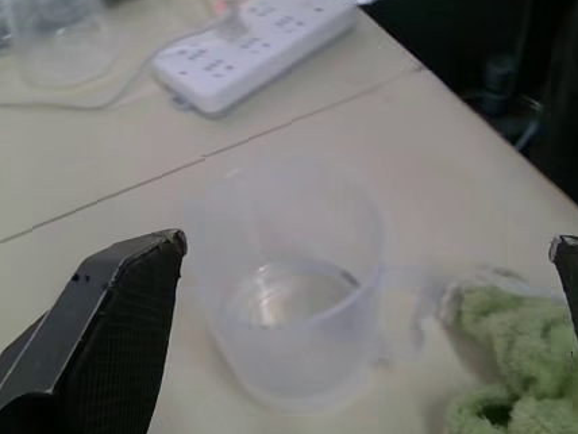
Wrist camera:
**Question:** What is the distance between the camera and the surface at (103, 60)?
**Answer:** 50 cm

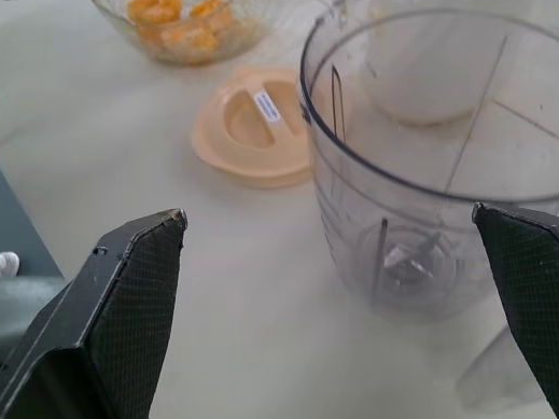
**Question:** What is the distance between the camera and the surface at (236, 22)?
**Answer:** 40 cm

